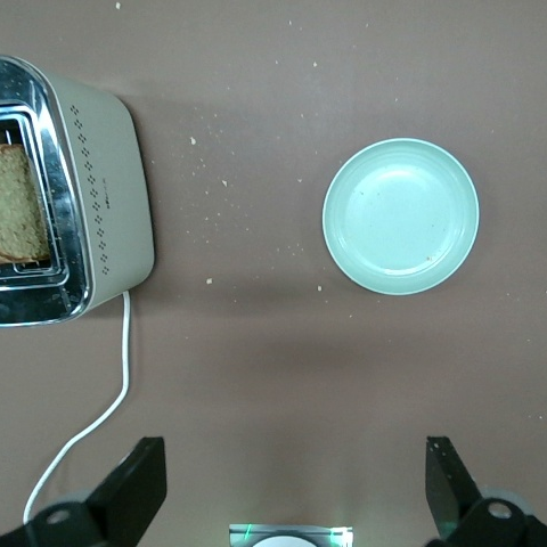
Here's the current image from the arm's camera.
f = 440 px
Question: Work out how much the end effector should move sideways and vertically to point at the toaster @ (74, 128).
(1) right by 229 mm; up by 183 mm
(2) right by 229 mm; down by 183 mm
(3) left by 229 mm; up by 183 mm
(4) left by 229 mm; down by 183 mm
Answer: 3

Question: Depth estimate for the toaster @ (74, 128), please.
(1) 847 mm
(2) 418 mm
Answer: 2

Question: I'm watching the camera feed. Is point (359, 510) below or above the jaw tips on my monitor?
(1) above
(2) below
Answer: 2

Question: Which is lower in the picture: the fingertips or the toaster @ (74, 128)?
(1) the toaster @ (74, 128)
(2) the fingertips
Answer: 2

